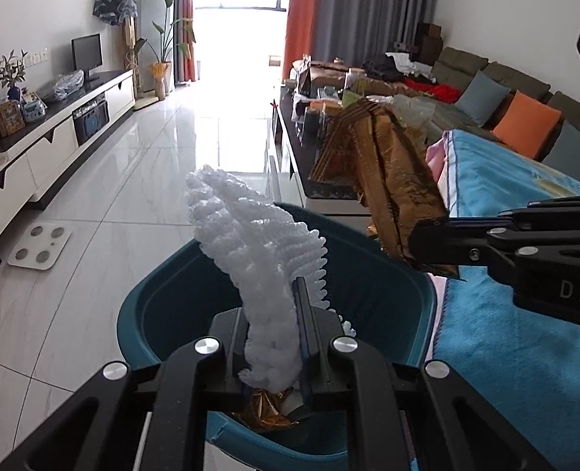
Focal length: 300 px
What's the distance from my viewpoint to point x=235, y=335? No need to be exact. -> 8 cm.
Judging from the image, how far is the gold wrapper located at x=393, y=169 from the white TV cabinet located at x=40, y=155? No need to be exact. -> 174 cm.
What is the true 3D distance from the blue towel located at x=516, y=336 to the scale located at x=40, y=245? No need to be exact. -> 154 cm.
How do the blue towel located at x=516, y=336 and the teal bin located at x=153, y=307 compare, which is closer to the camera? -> The blue towel.
